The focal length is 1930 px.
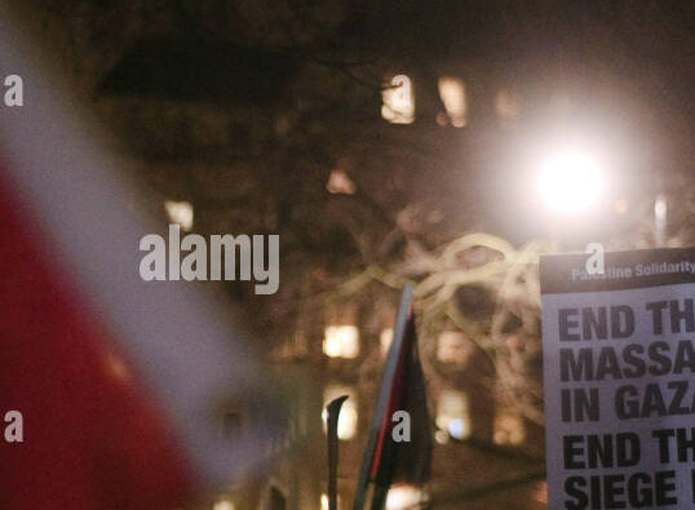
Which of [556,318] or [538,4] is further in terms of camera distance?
[538,4]

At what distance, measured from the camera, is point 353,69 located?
9.76 meters

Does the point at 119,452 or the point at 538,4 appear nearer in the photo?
the point at 119,452

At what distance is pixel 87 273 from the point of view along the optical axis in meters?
7.45

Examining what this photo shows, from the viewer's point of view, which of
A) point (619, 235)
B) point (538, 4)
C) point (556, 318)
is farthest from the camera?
point (619, 235)

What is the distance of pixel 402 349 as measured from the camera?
302 inches

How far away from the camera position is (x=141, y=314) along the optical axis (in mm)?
9494

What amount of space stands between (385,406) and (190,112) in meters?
72.2

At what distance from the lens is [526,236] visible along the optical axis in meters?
28.6

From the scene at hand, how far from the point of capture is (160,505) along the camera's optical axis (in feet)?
26.7

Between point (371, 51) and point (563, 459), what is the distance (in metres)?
3.75

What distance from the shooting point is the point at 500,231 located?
30.3m

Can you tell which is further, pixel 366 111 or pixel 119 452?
pixel 366 111

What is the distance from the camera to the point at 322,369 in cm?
3826

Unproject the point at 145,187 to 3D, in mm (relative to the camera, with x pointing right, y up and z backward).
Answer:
(-1972, 657, -18784)

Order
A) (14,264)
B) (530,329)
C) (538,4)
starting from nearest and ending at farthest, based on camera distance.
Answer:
1. (14,264)
2. (538,4)
3. (530,329)

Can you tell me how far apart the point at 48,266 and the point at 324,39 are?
19.7 feet

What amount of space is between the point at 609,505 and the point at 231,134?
1072 inches

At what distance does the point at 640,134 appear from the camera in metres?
18.4

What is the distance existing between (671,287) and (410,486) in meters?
1.24

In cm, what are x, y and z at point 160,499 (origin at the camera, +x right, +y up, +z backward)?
(-79, -104, -815)

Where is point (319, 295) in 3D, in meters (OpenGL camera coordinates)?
(-0.34, -0.49, -23.60)

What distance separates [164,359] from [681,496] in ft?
18.2
